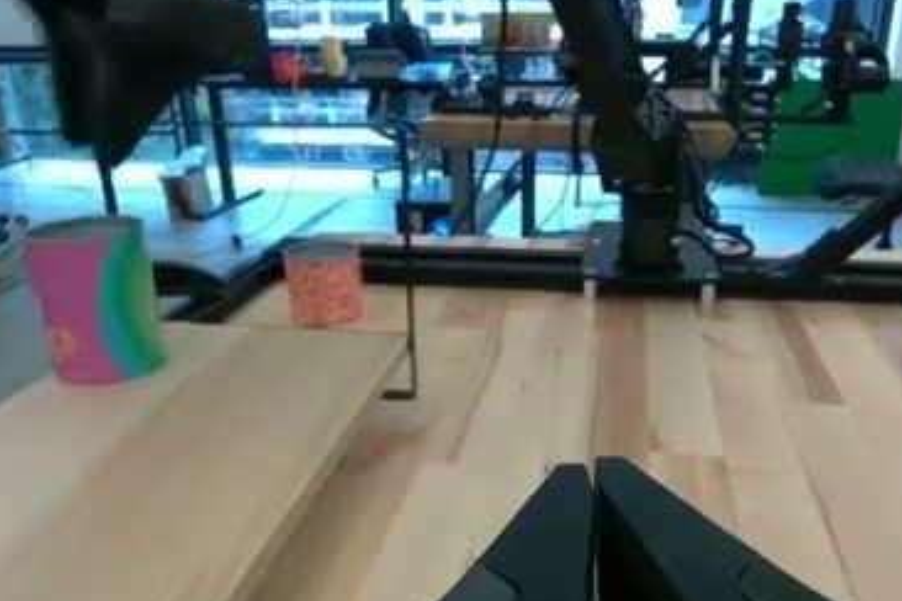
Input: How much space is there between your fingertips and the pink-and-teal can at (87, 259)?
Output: 0.401 metres
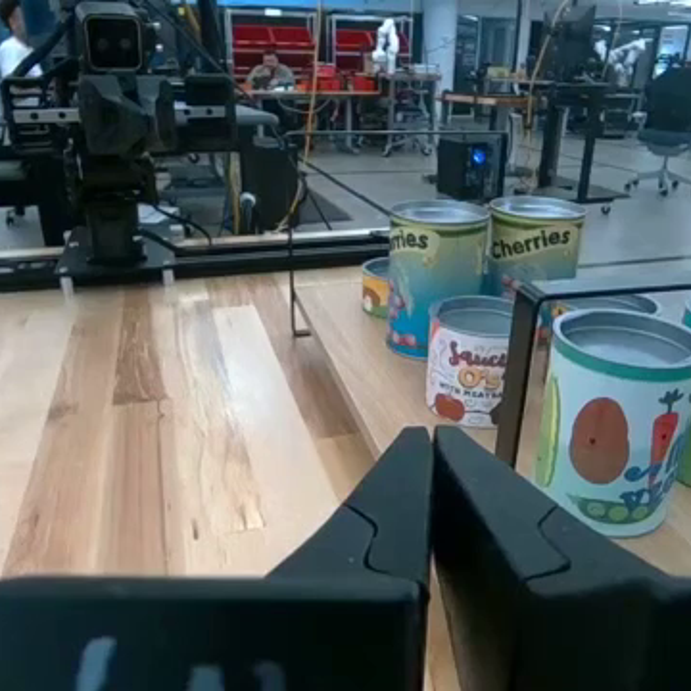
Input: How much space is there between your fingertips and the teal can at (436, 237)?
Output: 0.311 metres
